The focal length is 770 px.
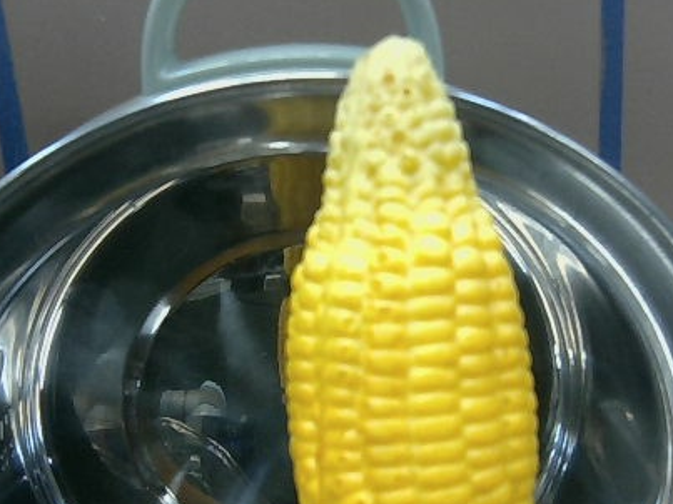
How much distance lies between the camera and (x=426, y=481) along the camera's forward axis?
0.398 feet

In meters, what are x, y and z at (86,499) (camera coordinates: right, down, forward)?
(-0.090, 0.089, 0.277)

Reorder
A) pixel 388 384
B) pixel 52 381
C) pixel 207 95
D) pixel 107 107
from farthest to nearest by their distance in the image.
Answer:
pixel 107 107 → pixel 52 381 → pixel 207 95 → pixel 388 384

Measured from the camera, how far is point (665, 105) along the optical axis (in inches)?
12.59

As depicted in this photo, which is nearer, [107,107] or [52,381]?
[52,381]

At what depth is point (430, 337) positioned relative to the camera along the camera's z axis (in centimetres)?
12.0

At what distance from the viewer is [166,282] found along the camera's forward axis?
0.892 feet

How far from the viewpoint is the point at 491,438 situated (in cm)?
12.3

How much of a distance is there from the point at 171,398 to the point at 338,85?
159mm

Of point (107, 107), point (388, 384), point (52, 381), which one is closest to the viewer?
point (388, 384)

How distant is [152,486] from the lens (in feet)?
0.951

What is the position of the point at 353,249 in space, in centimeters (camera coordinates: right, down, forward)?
(0.3, 0.0, 12.4)

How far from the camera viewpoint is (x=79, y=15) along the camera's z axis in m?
0.293

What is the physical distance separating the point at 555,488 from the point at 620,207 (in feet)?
0.424

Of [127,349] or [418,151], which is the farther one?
[127,349]

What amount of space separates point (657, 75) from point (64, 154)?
24.5 centimetres

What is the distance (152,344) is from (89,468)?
0.050 m

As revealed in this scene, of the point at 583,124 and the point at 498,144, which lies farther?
the point at 583,124

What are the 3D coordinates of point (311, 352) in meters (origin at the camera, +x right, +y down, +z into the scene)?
(-0.004, 0.017, 0.126)

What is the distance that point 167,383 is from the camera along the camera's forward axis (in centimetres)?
28.5

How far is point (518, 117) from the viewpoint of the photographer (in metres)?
0.177

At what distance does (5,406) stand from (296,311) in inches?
6.28

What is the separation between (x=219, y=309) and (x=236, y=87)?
127 mm
